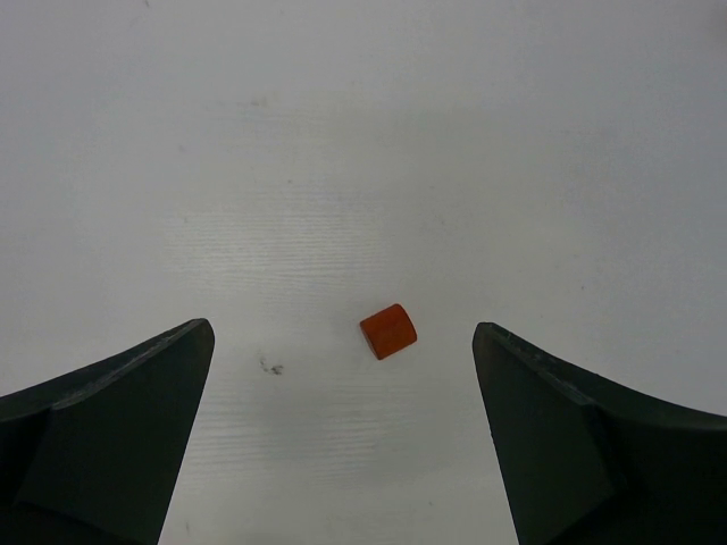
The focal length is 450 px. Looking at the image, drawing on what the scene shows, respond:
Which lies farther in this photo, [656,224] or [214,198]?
[656,224]

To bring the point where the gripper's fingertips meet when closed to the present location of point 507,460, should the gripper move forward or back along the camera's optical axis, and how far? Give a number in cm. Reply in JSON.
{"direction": "back", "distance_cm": 3.2}

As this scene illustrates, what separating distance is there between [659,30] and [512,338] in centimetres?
35.9

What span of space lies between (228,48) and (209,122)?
0.054 metres

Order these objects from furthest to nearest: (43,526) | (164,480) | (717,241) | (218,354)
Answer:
(717,241) > (218,354) > (164,480) > (43,526)

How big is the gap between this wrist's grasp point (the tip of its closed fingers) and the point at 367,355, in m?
0.160

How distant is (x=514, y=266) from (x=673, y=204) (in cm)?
13.9

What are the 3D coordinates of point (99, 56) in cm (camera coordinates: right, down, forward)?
(-17.3, -14.9, 29.3)

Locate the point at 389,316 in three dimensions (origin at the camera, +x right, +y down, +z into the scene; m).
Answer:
(0.020, 0.024, 0.289)

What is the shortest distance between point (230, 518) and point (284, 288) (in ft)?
0.511

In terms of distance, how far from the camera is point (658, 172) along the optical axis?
1.104ft

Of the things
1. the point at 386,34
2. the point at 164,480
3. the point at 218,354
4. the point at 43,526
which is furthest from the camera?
the point at 386,34

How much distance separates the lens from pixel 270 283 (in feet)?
0.983

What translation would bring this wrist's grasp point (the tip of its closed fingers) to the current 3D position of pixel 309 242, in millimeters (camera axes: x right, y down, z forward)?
(-28, -42, 154)

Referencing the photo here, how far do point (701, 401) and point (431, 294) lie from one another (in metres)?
0.225

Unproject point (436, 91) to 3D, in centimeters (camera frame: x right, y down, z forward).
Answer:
(5.6, -13.6, 31.9)

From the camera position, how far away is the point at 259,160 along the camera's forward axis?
302 millimetres

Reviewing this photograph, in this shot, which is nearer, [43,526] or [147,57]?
[43,526]

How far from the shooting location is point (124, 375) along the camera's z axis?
9.4 centimetres

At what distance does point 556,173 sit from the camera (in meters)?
0.327

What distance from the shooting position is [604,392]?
86mm

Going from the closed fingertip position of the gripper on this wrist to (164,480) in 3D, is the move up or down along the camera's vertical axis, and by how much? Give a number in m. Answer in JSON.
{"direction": "down", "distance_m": 0.035}

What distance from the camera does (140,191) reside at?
292mm

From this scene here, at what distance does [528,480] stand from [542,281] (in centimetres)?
24.1

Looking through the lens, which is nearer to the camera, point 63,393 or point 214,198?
point 63,393

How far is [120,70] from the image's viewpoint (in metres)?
0.294

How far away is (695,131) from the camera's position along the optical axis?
0.342 metres
